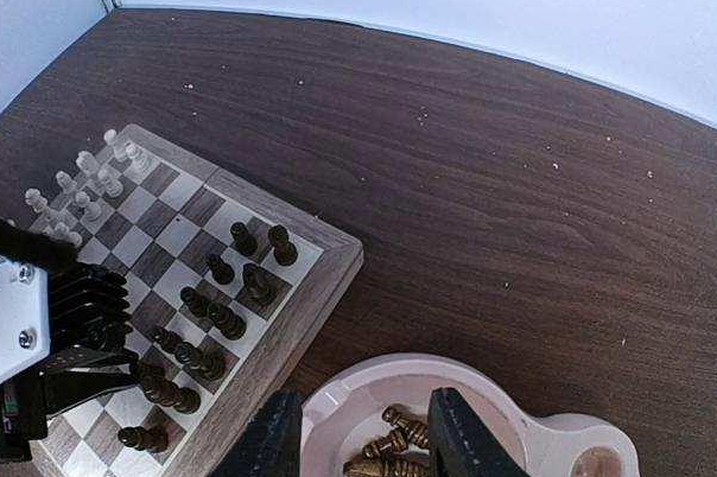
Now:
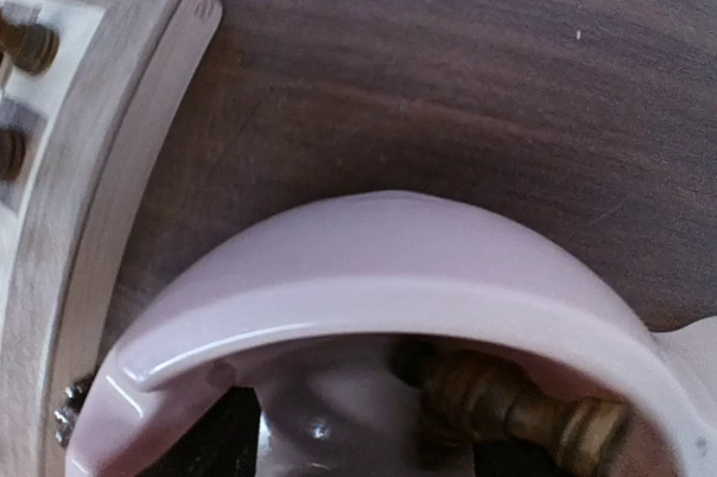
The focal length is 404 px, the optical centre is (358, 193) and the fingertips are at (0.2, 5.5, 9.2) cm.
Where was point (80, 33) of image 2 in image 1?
[310, 255]
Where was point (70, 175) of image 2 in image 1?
[305, 310]
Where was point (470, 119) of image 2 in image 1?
[457, 316]
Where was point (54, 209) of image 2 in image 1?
[293, 322]
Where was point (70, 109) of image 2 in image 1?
[306, 285]
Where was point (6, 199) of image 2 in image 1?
[259, 313]
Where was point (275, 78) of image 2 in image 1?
[385, 293]
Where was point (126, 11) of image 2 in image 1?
[335, 253]
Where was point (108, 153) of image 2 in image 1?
[324, 306]
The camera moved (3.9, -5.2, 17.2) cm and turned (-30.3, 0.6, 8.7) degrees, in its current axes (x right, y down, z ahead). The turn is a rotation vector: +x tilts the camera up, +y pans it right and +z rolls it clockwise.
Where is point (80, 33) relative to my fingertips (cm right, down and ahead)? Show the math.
In image 1: (310, 255)
Lens distortion: too large to triangulate
Depth ≈ 9.0 cm
Right of the camera ≈ -7.9 cm
Down from the camera ≈ -4.6 cm
Offset = (right, down, depth) - fingertips = (-7.9, -4.6, 9.0) - (0.2, 5.5, 9.2) = (-8.1, -10.1, -0.2) cm
Would the fingertips close on that exact spot? no
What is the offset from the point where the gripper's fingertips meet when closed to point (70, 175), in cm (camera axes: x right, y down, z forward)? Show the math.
In image 1: (305, 310)
Lens distortion: too large to triangulate
Depth ≈ 8.6 cm
Right of the camera ≈ -7.5 cm
Down from the camera ≈ -0.5 cm
Offset = (right, down, depth) - fingertips = (-7.5, -0.5, 8.6) - (0.2, 5.5, 9.2) = (-7.7, -6.0, -0.6) cm
Would the fingertips close on that exact spot? no
